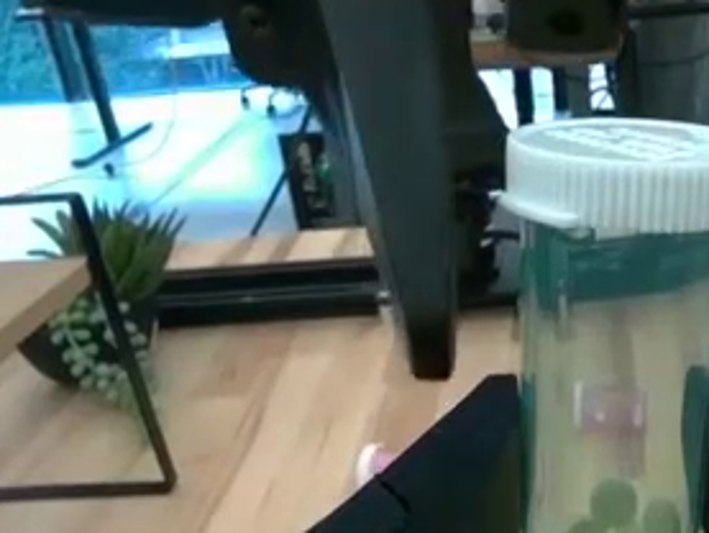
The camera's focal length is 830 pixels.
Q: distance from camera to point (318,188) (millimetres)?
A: 2606 millimeters
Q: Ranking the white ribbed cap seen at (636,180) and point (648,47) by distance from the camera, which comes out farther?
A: point (648,47)
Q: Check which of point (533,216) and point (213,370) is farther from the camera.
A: point (213,370)
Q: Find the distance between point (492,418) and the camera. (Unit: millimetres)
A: 89 millimeters
